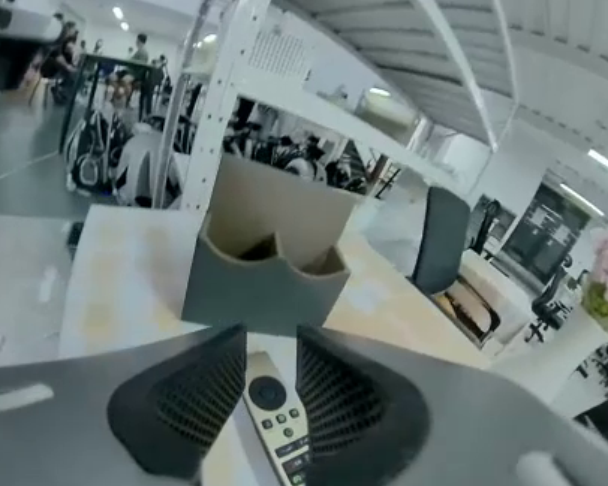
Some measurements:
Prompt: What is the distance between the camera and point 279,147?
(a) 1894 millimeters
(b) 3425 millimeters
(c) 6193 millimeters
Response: a

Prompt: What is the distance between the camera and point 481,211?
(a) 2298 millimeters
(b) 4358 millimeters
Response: b

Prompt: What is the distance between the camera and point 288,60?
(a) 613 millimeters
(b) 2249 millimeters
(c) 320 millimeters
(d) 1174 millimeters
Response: a

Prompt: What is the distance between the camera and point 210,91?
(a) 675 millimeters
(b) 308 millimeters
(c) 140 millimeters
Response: b

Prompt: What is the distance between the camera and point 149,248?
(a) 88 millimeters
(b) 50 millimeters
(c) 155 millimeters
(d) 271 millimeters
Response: d

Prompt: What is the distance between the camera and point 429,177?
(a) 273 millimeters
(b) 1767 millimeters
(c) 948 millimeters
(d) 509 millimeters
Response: c

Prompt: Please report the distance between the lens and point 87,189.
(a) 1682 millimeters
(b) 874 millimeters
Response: b

